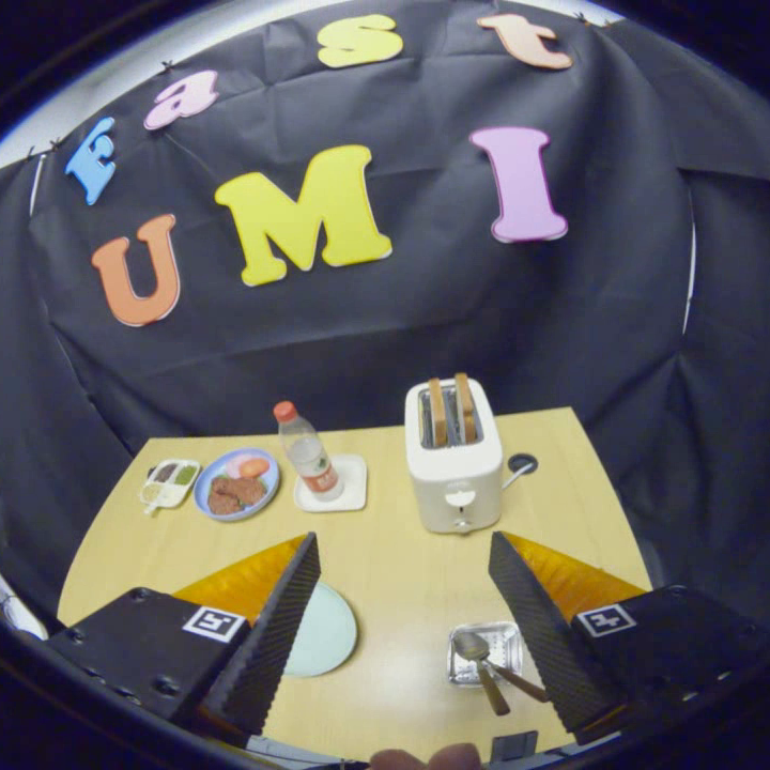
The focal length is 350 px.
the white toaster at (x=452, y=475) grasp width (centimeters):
12.0
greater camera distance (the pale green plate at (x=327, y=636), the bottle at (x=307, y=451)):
bottle
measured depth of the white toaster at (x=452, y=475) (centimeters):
39.8
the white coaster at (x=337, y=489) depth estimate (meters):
0.579
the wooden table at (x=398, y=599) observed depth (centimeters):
39.6
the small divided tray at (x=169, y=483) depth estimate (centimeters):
61.6
